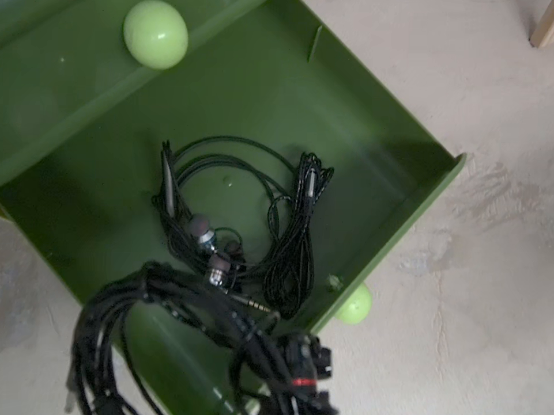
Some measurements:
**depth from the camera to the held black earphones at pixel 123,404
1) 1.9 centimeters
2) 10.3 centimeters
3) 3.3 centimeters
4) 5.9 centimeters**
2

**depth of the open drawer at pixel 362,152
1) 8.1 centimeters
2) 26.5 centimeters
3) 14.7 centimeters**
2

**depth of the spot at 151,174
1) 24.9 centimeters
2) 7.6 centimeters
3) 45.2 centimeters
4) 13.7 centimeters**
1

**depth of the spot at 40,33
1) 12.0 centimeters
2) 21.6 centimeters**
1

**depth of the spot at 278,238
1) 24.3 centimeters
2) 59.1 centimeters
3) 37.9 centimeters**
1

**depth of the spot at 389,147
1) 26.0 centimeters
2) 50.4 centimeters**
1

